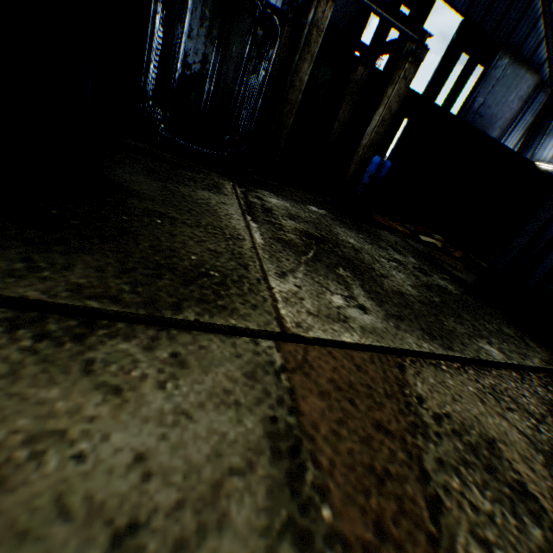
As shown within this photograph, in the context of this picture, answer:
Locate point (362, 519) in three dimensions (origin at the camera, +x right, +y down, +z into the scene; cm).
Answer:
(34, 95, 108)

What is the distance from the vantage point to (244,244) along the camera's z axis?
113 inches

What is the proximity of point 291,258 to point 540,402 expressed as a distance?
8.42 ft

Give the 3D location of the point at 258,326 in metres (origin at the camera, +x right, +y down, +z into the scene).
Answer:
(-0.12, 0.33, 1.84)

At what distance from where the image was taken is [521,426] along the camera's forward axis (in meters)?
2.00

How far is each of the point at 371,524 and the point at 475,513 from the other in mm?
607

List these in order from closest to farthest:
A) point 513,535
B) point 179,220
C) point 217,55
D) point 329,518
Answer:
point 329,518 < point 513,535 < point 179,220 < point 217,55

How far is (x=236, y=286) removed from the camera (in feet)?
7.04

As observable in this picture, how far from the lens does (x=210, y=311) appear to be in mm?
1781

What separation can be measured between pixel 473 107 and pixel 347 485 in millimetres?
25953

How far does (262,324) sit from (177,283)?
644 millimetres

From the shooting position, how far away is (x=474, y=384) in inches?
88.7

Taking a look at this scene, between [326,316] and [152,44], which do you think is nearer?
[326,316]

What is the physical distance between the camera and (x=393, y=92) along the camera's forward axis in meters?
5.81

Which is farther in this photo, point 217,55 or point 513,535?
point 217,55

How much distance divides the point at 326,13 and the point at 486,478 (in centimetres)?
664

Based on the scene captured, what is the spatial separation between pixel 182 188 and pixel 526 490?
4.08 metres

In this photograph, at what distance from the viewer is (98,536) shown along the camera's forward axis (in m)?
0.79

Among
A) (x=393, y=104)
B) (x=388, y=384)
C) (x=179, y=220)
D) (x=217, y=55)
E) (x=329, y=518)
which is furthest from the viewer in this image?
(x=393, y=104)

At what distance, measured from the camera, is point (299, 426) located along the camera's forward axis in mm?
1322

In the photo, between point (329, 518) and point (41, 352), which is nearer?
point (329, 518)

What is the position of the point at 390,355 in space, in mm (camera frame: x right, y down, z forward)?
(878, 611, 2137)

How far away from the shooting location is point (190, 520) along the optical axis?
89cm
